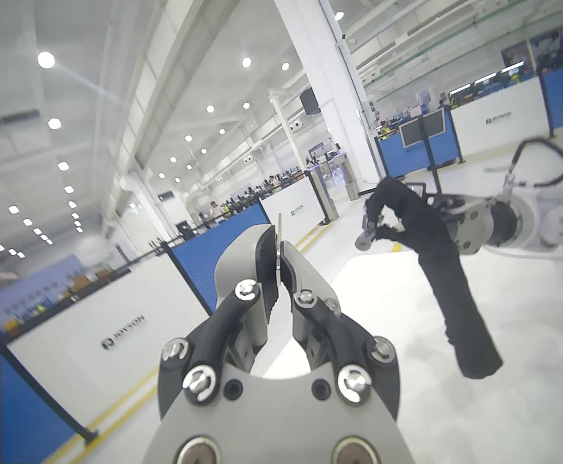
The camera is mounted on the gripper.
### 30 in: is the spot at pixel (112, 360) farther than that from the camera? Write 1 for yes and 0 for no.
1

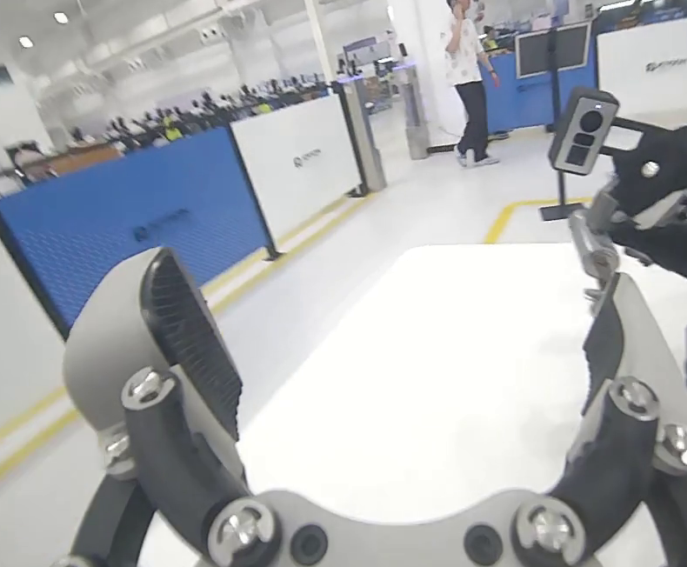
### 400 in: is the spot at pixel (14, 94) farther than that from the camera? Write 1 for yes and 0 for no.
0

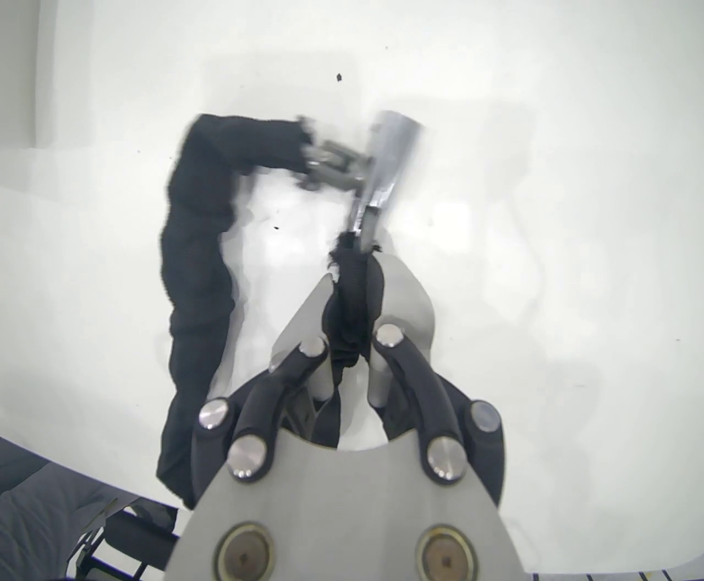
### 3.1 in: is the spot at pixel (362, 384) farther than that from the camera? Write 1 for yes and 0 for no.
1

